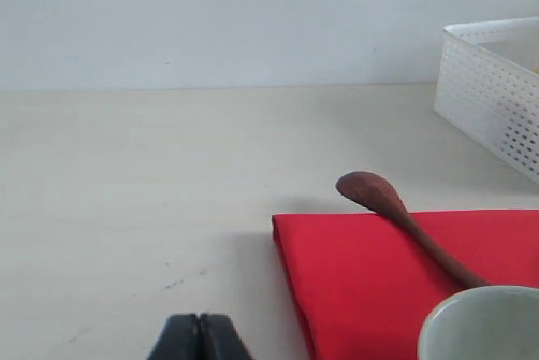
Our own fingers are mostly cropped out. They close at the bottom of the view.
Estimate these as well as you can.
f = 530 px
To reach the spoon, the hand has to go right.
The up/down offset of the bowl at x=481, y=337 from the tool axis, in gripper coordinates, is 9.0 cm down.
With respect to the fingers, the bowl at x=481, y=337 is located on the right.
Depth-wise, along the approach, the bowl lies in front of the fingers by 14.1 cm.
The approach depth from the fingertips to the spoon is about 32.1 cm.
